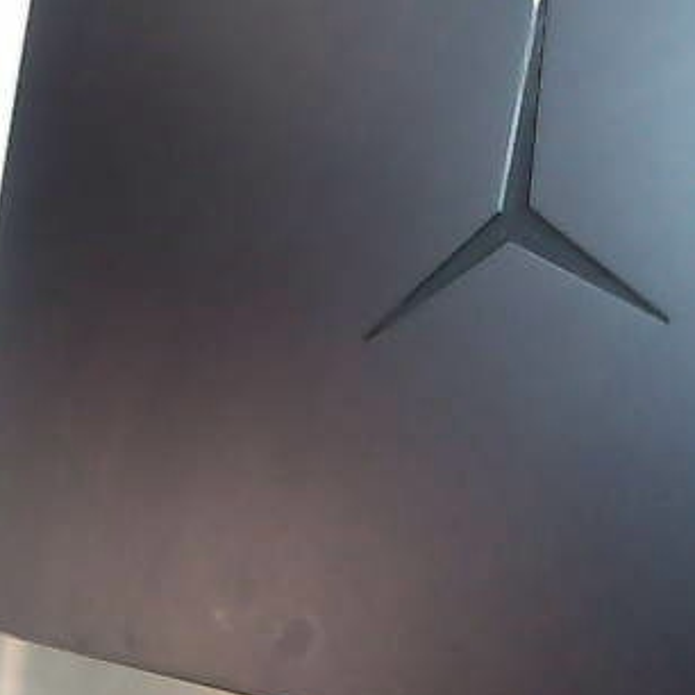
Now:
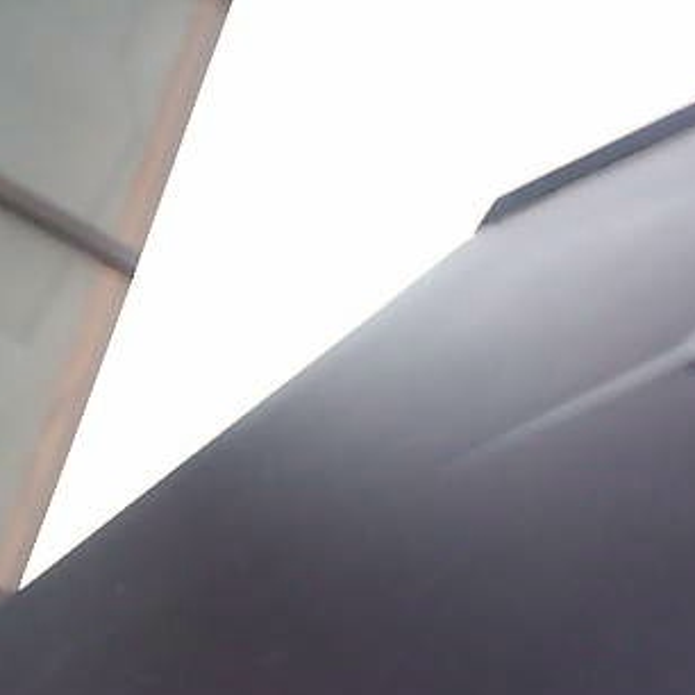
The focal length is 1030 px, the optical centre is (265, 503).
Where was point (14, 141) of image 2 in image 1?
out of view
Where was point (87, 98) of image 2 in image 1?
out of view
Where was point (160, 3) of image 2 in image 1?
out of view
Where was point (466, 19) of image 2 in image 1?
out of view
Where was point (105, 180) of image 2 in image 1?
out of view
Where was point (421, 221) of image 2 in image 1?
out of view
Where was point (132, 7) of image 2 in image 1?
out of view
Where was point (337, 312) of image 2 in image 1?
out of view
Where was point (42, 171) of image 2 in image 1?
out of view
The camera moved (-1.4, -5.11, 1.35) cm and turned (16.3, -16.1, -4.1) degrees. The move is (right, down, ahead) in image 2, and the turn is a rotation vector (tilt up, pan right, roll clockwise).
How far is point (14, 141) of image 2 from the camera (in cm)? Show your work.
Same point in image 1: out of view, so can't triangulate
Depth by eye ≈ 248.2 cm
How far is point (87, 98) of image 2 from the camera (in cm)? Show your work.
Same point in image 1: out of view, so can't triangulate
Depth by eye ≈ 258.1 cm
